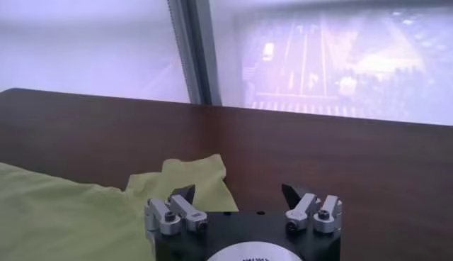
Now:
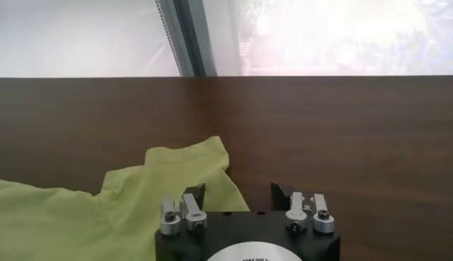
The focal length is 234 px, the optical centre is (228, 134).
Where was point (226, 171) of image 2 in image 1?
[223, 180]
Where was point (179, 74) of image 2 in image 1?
[188, 99]
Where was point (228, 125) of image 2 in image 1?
[227, 146]
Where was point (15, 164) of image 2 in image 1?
[53, 165]
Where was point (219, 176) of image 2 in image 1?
[217, 184]
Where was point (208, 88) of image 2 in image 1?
[213, 115]
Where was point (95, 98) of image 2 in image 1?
[119, 116]
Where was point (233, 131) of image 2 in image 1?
[230, 152]
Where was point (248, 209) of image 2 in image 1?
[236, 210]
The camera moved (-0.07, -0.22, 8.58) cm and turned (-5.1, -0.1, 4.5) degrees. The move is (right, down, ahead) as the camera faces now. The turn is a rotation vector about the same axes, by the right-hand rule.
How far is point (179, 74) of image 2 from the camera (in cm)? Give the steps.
In image 1: (188, 99)
Lens distortion: small
Without the rotation = (188, 99) rotated by (5.1, 0.1, -4.5) degrees = (184, 81)
Shift in y = 81 − 74 = 7 px, too small to triangulate
Depth ≈ 62.5 cm
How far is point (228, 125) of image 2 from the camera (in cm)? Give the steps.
In image 1: (227, 146)
Lens distortion: small
Without the rotation = (227, 146) rotated by (5.1, 0.1, -4.5) degrees = (228, 125)
Shift in x = 228 − 228 = 0 px, too small to triangulate
Depth ≈ 32.5 cm
